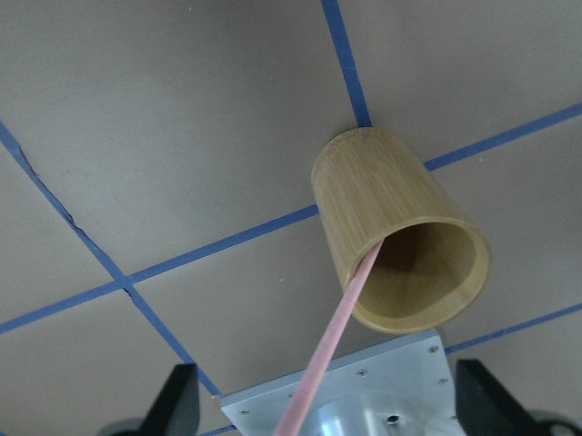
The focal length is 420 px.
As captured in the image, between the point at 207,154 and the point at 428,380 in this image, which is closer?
the point at 207,154

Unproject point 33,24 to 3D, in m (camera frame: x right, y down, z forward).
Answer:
(-0.161, -0.117, 0.255)

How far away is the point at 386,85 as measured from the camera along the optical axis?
0.30 metres

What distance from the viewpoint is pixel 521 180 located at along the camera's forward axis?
35.6cm

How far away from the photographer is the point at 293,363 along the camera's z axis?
1.493 ft

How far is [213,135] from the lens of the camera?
1.005 feet

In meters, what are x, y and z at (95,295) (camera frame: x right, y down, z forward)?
(-0.179, 0.072, 0.374)

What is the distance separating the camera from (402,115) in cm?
31.3

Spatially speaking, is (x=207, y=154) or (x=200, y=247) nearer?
(x=207, y=154)

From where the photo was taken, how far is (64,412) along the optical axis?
45.9 centimetres

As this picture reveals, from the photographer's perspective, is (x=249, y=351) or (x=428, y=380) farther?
(x=428, y=380)

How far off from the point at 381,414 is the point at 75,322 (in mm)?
334

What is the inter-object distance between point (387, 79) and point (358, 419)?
0.36m

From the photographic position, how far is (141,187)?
12.68 inches

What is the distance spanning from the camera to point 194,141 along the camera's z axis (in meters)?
0.31

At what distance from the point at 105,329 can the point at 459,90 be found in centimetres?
37.1

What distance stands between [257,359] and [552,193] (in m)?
0.33
